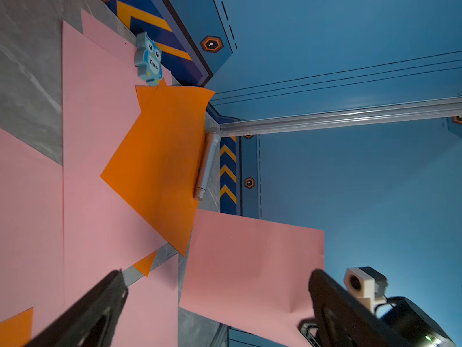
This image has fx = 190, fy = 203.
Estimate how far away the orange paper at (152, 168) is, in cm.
35.9
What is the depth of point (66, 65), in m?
0.22
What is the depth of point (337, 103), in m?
0.64
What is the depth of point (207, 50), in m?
0.40
